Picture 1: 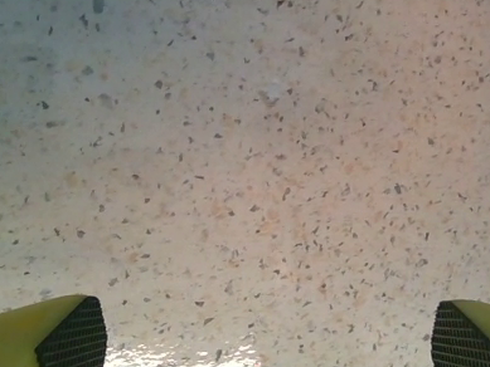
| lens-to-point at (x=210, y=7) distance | 156 mm. |
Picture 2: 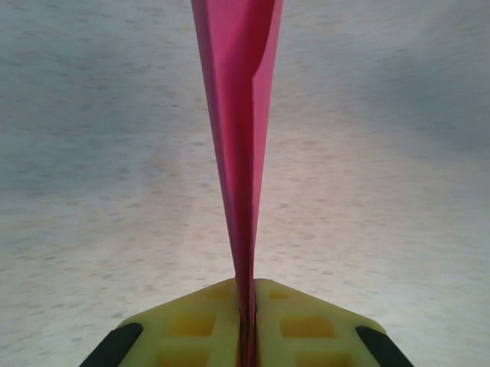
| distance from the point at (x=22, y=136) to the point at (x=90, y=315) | 134 mm. |
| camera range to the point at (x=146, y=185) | 230 mm. |
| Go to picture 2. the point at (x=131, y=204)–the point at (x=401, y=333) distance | 281 mm. |
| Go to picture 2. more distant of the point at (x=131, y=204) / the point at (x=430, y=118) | The point at (x=430, y=118). |
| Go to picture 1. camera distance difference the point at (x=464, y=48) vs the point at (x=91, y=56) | 65 mm. |
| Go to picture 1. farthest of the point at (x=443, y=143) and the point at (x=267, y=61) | The point at (x=443, y=143). |
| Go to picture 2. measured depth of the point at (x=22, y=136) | 206 mm. |
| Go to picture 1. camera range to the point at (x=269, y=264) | 183 mm. |
